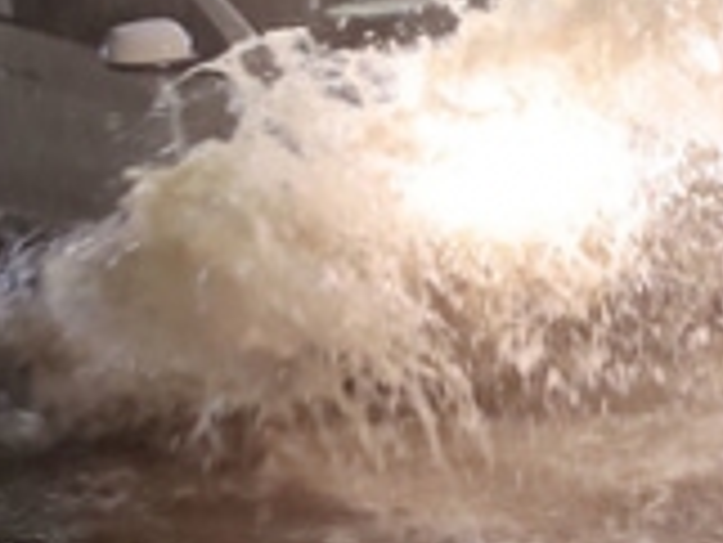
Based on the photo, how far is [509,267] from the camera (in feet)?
18.7

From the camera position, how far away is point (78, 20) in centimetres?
639

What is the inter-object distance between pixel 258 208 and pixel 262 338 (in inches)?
16.2

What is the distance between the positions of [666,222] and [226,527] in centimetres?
205

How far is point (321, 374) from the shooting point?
17.8 ft

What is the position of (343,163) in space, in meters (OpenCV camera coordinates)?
(-0.04, -0.35, 5.57)

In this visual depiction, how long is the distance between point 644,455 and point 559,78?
5.26 ft

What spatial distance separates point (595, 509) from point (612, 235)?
58.1 inches

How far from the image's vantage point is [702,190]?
6.07 meters

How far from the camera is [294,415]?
5.40 m

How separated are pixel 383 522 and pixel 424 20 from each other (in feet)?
6.94

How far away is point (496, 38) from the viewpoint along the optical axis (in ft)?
19.4

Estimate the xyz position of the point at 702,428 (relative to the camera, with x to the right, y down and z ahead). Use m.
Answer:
(1.04, 0.48, 5.03)

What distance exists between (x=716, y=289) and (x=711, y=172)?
1.71 feet

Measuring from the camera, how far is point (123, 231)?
5841 mm

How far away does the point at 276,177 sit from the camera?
5522mm

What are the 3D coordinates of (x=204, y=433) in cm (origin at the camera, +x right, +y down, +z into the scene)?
(-46, 51, 540)

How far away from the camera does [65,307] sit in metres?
6.01
